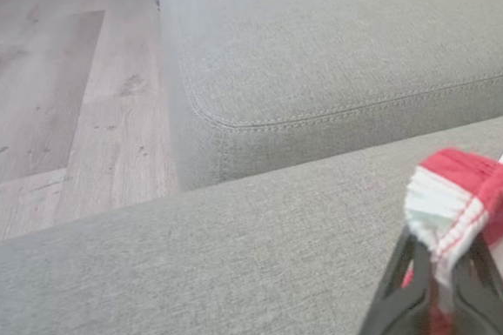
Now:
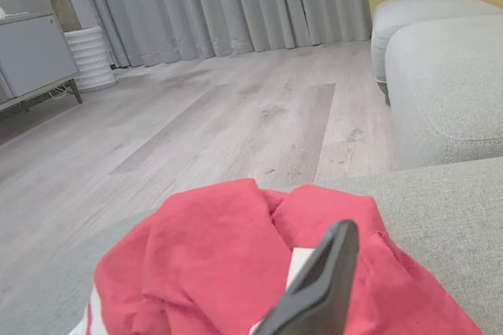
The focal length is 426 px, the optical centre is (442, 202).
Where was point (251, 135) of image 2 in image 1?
out of view
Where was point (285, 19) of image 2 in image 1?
out of view
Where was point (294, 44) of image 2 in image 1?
out of view
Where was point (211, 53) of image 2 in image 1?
out of view
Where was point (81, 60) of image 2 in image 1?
out of view
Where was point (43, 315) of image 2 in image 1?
out of view
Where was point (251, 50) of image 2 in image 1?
out of view
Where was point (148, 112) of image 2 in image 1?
out of view
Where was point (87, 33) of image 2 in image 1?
out of view
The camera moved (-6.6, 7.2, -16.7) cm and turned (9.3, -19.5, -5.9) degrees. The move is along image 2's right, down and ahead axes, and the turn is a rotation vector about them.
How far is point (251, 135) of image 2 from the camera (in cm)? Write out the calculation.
In image 1: out of view, so can't triangulate
Depth by eye ≈ 163.8 cm
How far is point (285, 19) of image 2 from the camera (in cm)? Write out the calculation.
In image 1: out of view, so can't triangulate
Depth by eye ≈ 328.5 cm
